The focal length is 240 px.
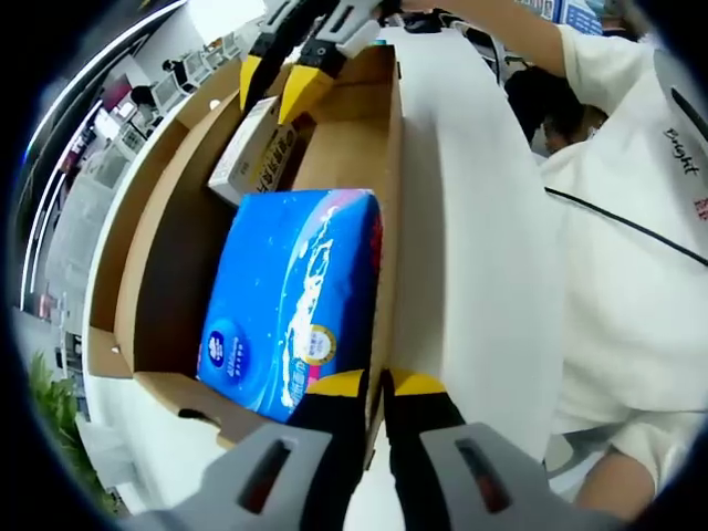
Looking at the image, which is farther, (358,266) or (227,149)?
(227,149)

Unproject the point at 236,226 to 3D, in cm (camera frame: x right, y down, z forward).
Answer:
(-9.1, -2.9, 13.6)

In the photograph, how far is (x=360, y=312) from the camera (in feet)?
0.392

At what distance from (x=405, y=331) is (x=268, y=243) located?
10.5 cm

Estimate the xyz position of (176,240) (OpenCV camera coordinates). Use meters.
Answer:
(-0.143, -0.021, 0.126)

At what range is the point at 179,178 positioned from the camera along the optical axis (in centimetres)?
12.0

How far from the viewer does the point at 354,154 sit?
20.7 centimetres

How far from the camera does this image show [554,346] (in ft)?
0.429

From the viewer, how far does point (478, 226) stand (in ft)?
0.560

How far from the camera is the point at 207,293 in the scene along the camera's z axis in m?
0.156

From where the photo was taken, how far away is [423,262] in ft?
0.554

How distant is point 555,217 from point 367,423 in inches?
8.62

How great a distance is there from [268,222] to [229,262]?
0.117ft

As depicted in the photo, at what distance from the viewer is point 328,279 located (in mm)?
113

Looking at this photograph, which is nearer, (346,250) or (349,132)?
(346,250)

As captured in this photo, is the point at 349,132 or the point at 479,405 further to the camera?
the point at 349,132

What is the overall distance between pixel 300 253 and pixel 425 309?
0.303ft
